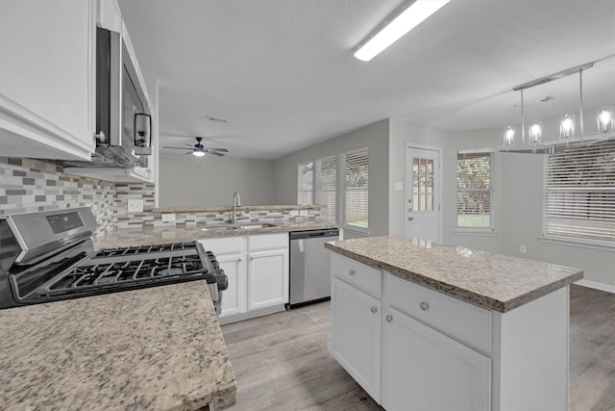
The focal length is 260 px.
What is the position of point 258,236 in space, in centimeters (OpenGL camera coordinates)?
(-48, -30, -249)

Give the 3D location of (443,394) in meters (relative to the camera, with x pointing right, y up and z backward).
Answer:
(0.54, -0.75, -1.03)

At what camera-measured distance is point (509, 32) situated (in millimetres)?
1809

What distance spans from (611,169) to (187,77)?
16.7 feet

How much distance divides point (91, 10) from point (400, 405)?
1.93 metres

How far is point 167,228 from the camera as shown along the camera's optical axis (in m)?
2.51

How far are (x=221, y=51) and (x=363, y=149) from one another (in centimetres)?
279

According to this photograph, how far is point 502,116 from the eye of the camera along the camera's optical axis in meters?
3.71

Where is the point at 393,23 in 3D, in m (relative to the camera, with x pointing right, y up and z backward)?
(0.54, 1.13, -1.62)

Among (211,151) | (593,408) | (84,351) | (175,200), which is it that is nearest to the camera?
(84,351)

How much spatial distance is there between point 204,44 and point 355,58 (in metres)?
1.20

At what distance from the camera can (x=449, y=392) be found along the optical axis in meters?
1.01

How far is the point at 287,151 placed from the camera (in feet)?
22.0

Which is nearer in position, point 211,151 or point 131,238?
point 131,238

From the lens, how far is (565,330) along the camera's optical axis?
1.09m

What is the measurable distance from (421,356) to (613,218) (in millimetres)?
3984

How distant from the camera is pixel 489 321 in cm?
87

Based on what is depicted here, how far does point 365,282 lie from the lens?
142cm

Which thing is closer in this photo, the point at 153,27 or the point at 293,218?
the point at 153,27

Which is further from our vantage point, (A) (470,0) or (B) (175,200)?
(B) (175,200)

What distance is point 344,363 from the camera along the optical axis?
63.5 inches

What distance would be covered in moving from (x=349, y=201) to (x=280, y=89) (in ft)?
8.36

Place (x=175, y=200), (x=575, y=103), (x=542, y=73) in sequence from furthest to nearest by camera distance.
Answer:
(x=175, y=200) → (x=575, y=103) → (x=542, y=73)
